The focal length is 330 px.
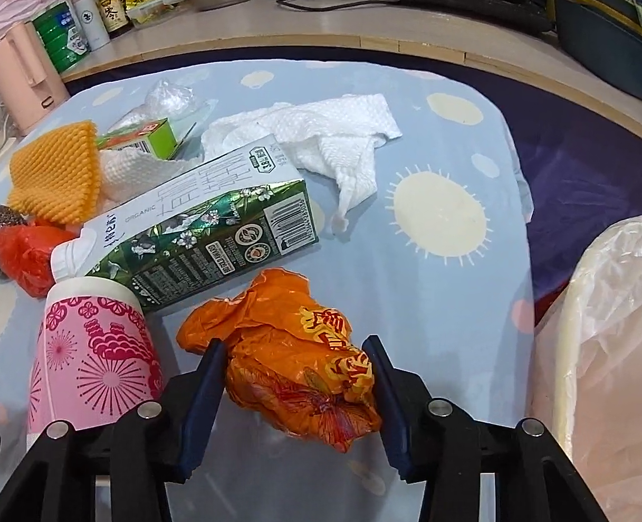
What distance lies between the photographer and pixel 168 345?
14.4cm

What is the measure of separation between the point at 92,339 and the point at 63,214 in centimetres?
12.3

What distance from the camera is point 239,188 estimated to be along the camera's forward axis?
13.0 centimetres

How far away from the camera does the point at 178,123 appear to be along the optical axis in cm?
24.6

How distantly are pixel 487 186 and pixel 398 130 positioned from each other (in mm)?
72

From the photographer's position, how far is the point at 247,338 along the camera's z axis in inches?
4.46

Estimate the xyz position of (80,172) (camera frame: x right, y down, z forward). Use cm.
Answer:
(-14.9, -5.7, 15.8)

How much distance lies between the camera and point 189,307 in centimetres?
15.5

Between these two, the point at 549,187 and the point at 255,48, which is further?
the point at 549,187

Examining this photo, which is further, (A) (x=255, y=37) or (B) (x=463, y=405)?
(A) (x=255, y=37)

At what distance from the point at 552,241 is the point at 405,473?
0.596 meters

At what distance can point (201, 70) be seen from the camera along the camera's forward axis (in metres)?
0.333

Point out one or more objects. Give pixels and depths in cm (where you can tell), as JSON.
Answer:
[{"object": "green milk carton", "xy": [209, 233], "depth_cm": 12.9}, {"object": "crumpled orange wrapper", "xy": [299, 360], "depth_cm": 10.1}, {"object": "small green box", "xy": [146, 137], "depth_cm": 19.4}, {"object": "white bag", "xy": [636, 360]}]

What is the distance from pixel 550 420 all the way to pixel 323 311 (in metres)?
0.104

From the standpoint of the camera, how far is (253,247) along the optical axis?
0.144 m

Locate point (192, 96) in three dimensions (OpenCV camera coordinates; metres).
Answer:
(-0.119, -0.158, 0.266)

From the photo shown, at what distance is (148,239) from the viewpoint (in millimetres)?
124

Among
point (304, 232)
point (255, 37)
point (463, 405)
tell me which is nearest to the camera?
point (463, 405)
